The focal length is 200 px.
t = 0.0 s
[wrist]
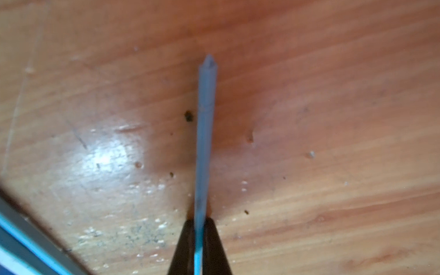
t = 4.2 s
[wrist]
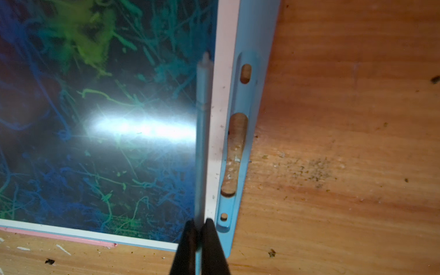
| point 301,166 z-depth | 4.9 inches. |
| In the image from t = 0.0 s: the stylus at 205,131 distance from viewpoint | 2.7 inches. |
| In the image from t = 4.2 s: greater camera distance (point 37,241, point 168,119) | Point 37,241. |
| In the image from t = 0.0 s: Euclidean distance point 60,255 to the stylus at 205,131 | 3.8 inches. |
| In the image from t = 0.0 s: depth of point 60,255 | 3.7 inches. |
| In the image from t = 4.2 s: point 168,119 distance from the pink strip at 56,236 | 6.6 inches. |
